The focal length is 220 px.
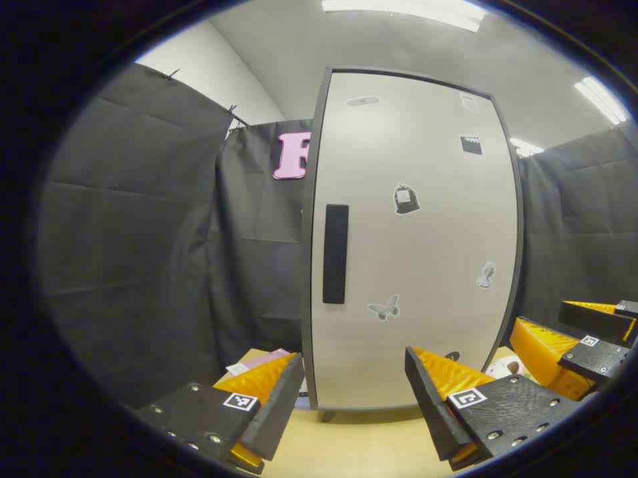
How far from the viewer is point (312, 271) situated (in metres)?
0.307

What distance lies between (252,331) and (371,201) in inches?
36.71

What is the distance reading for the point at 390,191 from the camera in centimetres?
29.2

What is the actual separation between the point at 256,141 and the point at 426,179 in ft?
3.522

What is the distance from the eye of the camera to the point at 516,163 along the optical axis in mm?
237

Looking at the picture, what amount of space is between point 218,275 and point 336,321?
0.828 meters

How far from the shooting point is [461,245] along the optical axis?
277mm

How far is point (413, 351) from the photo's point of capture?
4.75 inches

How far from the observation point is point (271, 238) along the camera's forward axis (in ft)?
3.138

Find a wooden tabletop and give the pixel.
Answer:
[353, 445]

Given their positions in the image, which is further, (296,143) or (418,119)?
(296,143)

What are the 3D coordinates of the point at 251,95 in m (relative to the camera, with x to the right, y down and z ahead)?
(-0.764, -1.670, 1.642)

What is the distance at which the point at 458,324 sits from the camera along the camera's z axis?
0.904ft

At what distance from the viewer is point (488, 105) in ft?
0.868

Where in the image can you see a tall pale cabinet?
(413, 239)

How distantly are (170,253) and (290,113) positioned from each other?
2.660 meters

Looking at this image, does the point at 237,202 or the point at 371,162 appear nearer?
the point at 371,162

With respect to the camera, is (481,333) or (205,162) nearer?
(481,333)

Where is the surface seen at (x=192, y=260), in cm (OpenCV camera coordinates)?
(-59.7, 11.1, 86.7)
